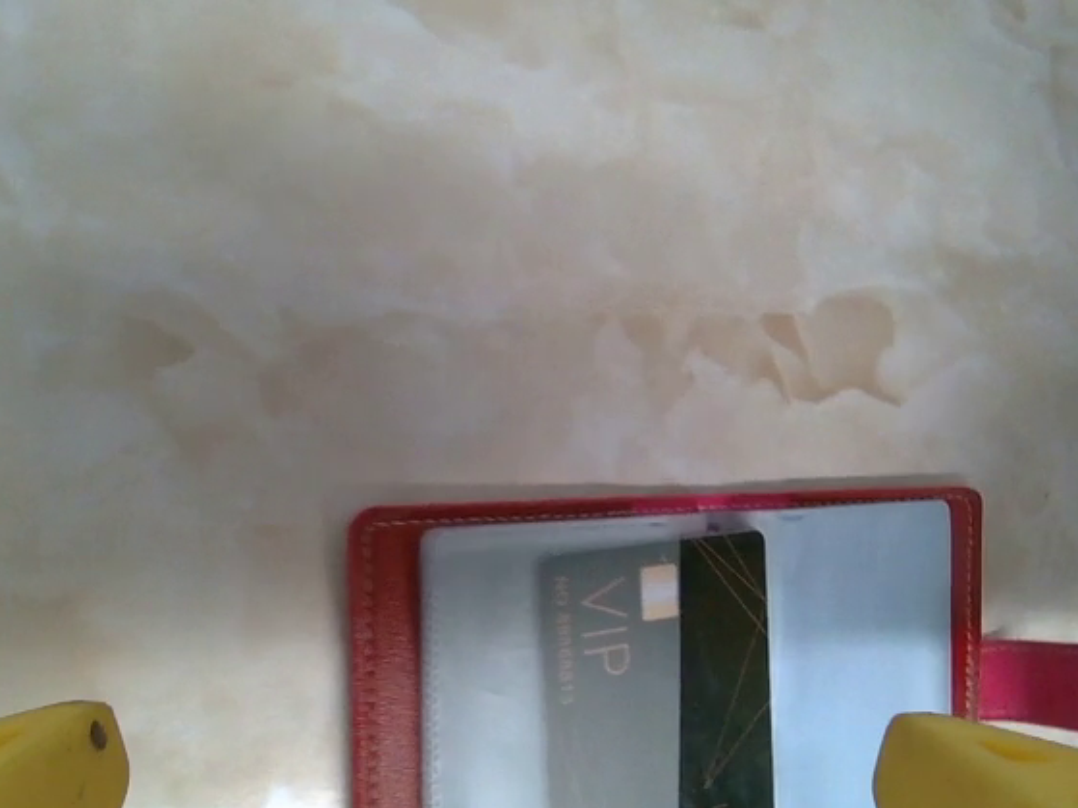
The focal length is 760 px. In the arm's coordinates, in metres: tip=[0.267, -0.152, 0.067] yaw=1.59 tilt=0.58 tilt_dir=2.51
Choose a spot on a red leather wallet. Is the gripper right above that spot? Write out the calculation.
Red leather wallet: at (1040, 683)
Spot straight below the gripper: (393, 648)
Error right in the picture ≈ 0.159 m
Error up in the picture ≈ -0.017 m
Picture right, in the arm's axes = (cos(yaw), sin(yaw)) = (cos(1.59), sin(1.59)) = (-0.019, 1.000)
Picture up, in the arm's axes = (-sin(yaw), cos(yaw)) = (-1.000, -0.019)
Move = error right * picture right + error up * picture up = 0.159 * (-0.019, 1.000) + (-0.017) * (-1.000, -0.019) = (0.014, 0.159) m
Goal = tip + move = (0.267, -0.152) + (0.014, 0.159) = (0.281, 0.007) m
Distance to move = sqrt(0.014^2 + 0.159^2) = 0.160 m
Lined up (within 0.02 m)? 0.160 >= 0.02, so no
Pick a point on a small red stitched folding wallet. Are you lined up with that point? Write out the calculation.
Small red stitched folding wallet: at (625, 702)
Spot straight below the gripper: (393, 648)
Error right in the picture ≈ 0.046 m
Error up in the picture ≈ -0.013 m
Picture right, in the arm's axes = (cos(yaw), sin(yaw)) = (cos(1.59), sin(1.59)) = (-0.019, 1.000)
Picture up, in the arm's axes = (-sin(yaw), cos(yaw)) = (-1.000, -0.019)
Move = error right * picture right + error up * picture up = 0.046 * (-0.019, 1.000) + (-0.013) * (-1.000, -0.019) = (0.012, 0.046) m
Goal = tip + move = (0.267, -0.152) + (0.012, 0.046) = (0.279, -0.106) m
Distance to move = sqrt(0.012^2 + 0.046^2) = 0.048 m
Lined up (within 0.02 m)? 0.048 >= 0.02, so no
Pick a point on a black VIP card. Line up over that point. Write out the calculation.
Black VIP card: at (658, 747)
Spot straight below the gripper: (393, 648)
Error right in the picture ≈ 0.054 m
Error up in the picture ≈ -0.023 m
Picture right, in the arm's axes = (cos(yaw), sin(yaw)) = (cos(1.59), sin(1.59)) = (-0.019, 1.000)
Picture up, in the arm's axes = (-sin(yaw), cos(yaw)) = (-1.000, -0.019)
Move = error right * picture right + error up * picture up = 0.054 * (-0.019, 1.000) + (-0.023) * (-1.000, -0.019) = (0.022, 0.054) m
Goal = tip + move = (0.267, -0.152) + (0.022, 0.054) = (0.289, -0.098) m
Distance to move = sqrt(0.022^2 + 0.054^2) = 0.058 m
Lined up before the move (within 0.02 m)? 0.058 >= 0.02, so no
